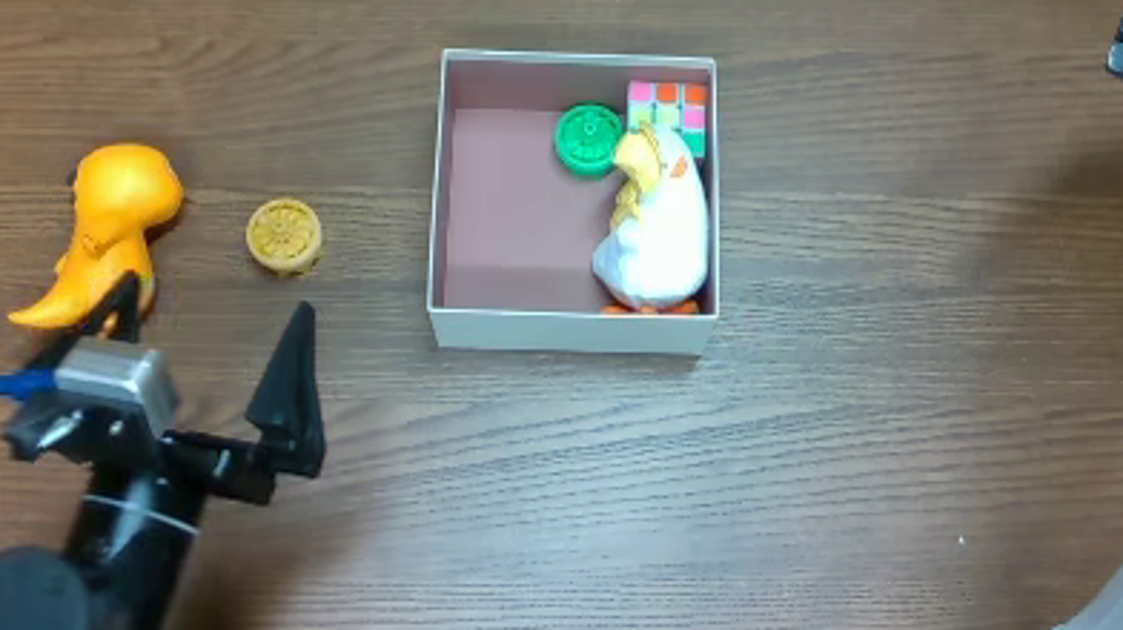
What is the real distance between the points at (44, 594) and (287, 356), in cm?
16.2
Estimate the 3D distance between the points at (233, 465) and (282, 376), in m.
0.048
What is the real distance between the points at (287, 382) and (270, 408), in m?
0.021
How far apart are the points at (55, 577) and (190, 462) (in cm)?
9.3
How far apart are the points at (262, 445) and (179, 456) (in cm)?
3.9
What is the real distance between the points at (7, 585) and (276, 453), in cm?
14.3
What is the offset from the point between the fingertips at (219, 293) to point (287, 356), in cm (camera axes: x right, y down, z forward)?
4.6, 3.0, -4.0
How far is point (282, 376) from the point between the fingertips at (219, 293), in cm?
7.9
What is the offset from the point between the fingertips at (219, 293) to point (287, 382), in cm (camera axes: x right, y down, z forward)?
4.7, 4.2, -4.8
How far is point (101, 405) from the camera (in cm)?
63.7
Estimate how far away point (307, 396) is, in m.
0.676
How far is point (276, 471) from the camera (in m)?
0.678
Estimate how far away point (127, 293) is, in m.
0.694
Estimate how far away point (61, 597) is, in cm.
53.7
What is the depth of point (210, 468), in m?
0.618
